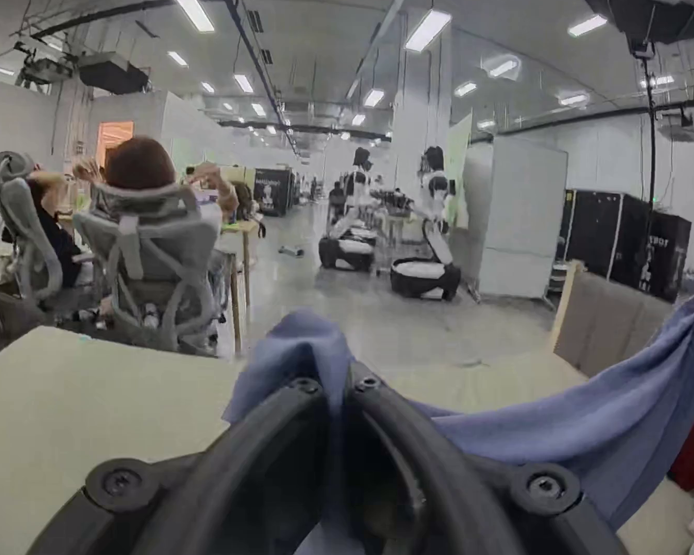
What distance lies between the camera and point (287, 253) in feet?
13.919

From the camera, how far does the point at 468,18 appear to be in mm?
4098

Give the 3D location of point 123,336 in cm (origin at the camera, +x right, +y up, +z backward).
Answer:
(-96.6, -28.9, -104.5)

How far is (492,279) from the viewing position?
3.008 metres

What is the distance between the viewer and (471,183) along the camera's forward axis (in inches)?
130.20

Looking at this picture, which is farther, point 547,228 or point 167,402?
point 547,228

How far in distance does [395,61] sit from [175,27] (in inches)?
198.95

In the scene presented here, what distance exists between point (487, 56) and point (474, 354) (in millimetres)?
6845

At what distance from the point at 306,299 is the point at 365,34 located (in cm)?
586.8

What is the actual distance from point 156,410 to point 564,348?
1.368 m

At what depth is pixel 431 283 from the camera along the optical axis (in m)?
2.858

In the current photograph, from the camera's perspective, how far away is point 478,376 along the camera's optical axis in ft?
2.940

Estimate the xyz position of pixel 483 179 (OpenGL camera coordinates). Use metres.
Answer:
(1.541, 1.050, -2.959)

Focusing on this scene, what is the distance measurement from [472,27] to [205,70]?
20.519ft

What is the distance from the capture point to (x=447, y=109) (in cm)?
510.3

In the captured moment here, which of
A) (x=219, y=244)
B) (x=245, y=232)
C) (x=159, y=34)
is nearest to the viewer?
(x=219, y=244)

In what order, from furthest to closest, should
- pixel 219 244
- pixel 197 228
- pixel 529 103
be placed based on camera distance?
pixel 529 103
pixel 219 244
pixel 197 228

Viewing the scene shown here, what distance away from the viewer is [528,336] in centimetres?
242.1

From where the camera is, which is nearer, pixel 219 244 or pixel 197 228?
pixel 197 228

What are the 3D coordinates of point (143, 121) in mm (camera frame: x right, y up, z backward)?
(-4448, 3279, -4812)

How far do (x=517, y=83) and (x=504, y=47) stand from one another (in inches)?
43.72

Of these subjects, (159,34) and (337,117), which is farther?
(337,117)

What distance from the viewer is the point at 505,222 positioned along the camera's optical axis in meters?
2.836
